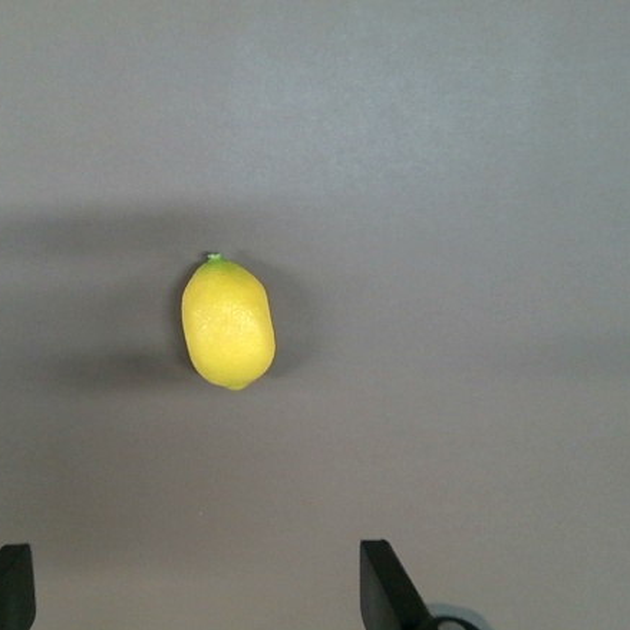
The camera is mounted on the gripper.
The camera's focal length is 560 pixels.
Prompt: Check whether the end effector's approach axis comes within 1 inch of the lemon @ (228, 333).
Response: no

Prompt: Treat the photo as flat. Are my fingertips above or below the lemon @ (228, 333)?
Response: below

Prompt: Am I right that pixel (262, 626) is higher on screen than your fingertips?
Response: no

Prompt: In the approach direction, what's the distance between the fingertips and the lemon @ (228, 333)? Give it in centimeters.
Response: 20.1 centimeters

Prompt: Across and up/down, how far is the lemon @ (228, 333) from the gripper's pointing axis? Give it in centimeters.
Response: 0.9 centimeters right, 4.5 centimeters up

